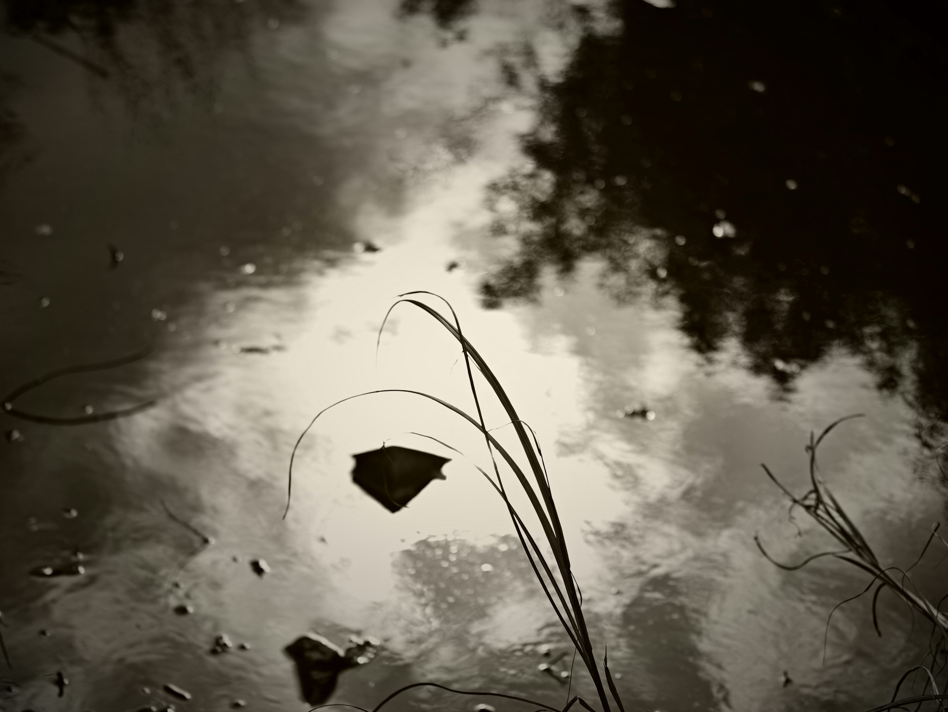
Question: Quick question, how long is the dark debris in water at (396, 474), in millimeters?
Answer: 99mm

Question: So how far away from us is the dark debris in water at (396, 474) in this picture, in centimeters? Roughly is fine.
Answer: 79cm

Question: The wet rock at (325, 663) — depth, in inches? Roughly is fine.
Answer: 31in

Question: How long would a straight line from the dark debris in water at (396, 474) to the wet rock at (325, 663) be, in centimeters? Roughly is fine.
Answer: 20cm

